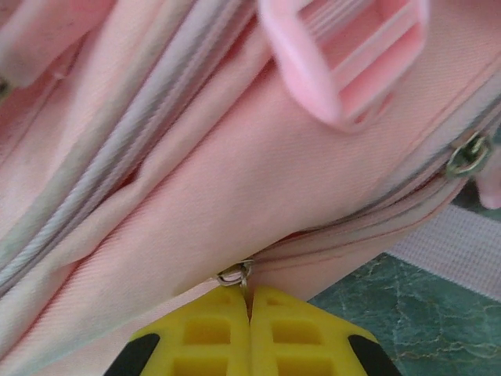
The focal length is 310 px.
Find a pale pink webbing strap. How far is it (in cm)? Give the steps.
Position in the image: (463, 244)
Opposite edges: (443, 277), (471, 211)
Size in the image = √((471 - 443)² + (277 - 211)²) = 72 px
Real size ≈ 2.6 cm
Depth = focal length · real size / size in the image = 310 · 2.6 / 72 = 11.2 cm
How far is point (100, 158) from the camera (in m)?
0.07
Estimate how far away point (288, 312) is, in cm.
7.3
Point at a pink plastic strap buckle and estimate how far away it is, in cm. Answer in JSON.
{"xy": [344, 63], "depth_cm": 6.4}
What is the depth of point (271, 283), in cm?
9.5
